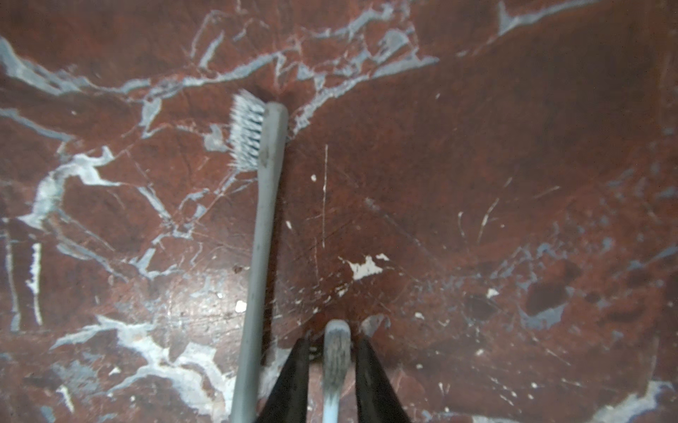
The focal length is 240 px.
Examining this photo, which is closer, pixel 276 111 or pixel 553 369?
pixel 276 111

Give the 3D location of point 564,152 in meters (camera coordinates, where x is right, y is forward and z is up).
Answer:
(0.085, 0.086, 0.020)

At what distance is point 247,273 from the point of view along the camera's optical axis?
92 millimetres

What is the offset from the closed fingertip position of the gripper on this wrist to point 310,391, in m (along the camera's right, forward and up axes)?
(-0.009, 0.007, -0.020)

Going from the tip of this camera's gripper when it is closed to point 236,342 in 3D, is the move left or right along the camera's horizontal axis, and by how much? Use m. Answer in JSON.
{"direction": "left", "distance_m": 0.039}

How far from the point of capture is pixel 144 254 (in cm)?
9.1

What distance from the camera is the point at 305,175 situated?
0.283ft

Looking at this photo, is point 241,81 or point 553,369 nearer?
point 241,81

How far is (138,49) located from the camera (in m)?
0.078

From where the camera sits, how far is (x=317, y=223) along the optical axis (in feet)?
0.293

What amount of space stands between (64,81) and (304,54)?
0.265ft

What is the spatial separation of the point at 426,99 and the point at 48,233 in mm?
145

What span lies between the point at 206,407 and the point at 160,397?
0.020 m

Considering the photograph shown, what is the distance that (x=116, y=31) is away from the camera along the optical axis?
7.7 centimetres

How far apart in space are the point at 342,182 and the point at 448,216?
0.137 feet

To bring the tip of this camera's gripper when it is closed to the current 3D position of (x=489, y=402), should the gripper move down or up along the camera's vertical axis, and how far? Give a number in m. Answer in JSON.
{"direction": "down", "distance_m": 0.027}

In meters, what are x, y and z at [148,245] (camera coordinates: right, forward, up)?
(-0.069, 0.090, -0.011)

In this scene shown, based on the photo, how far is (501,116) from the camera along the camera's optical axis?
0.275ft

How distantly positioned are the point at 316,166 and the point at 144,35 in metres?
0.068

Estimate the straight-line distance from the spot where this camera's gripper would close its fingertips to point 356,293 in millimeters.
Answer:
23

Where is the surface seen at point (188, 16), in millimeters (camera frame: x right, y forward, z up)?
(-46, 77, 59)

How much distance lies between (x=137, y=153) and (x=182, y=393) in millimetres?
93

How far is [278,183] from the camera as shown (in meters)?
0.085

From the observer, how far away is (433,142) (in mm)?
85
